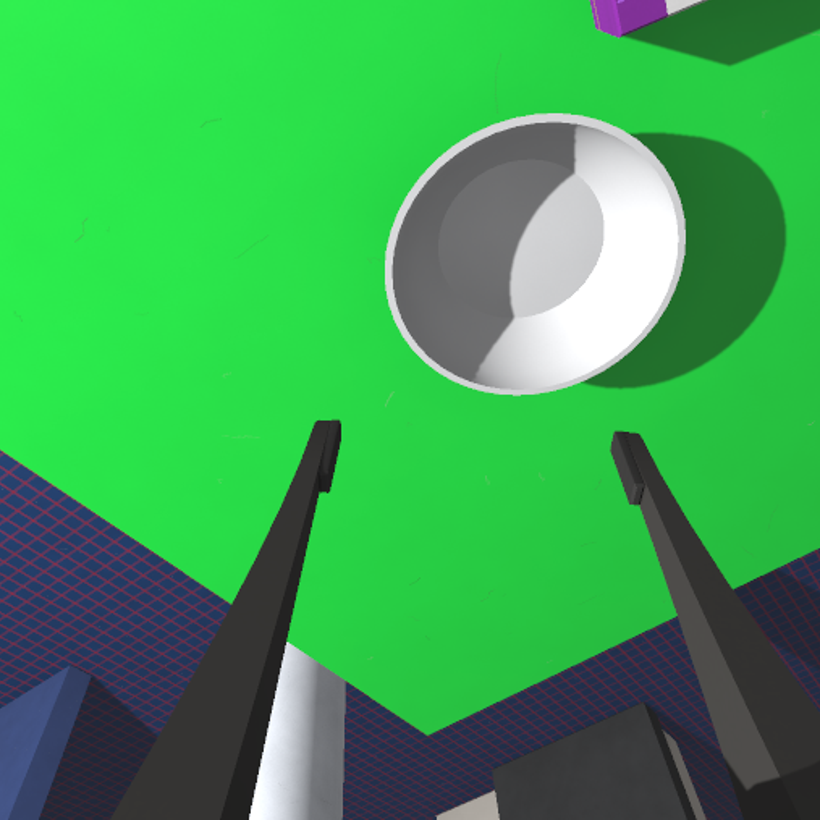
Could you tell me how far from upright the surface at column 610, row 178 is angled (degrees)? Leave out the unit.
44
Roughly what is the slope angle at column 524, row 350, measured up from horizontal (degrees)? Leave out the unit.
49
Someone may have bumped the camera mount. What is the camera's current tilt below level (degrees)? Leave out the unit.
54
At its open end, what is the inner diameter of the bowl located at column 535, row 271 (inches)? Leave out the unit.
4
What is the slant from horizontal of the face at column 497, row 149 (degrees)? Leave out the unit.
48
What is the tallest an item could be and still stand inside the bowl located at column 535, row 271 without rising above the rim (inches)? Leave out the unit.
1
